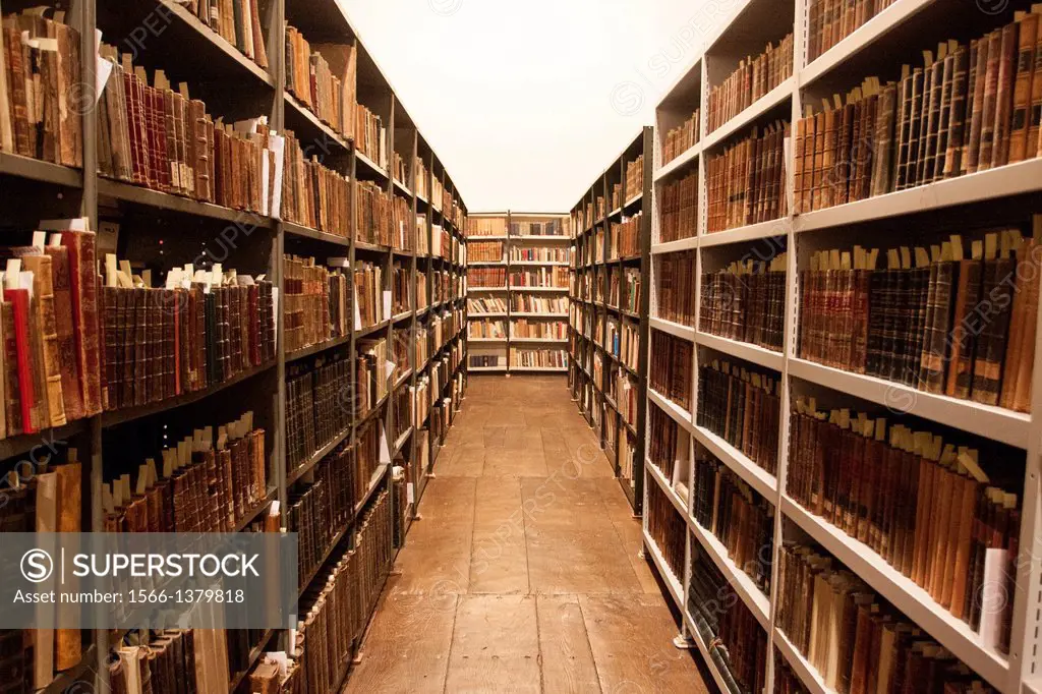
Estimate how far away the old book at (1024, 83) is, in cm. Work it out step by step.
Endpoints: (1025, 12), (1024, 160)
Actual span ≈ 23.2 cm
Span in pixels = sqrt((1025 - 1024)^2 + (160 - 12)^2) = 148 px
Focal length ≈ 640 px
Distance = focal length * actual span / span in pixels = 640 * 23.2 / 148 = 100.3 cm
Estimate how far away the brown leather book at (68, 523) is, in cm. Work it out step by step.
Endpoints: (68, 462), (68, 667)
Actual span ≈ 30.5 cm
Span in pixels = 667 - 462 = 205 px
Distance = focal length * actual span / span in pixels = 640 * 30.5 / 205 = 95.2 cm
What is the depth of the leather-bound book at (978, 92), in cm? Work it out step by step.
Endpoints: (985, 36), (978, 170)
Actual span ≈ 23.0 cm
Span in pixels = sqrt((985 - 978)^2 + (170 - 36)^2) = 134 px
Distance = focal length * actual span / span in pixels = 640 * 23.0 / 134 = 109.9 cm
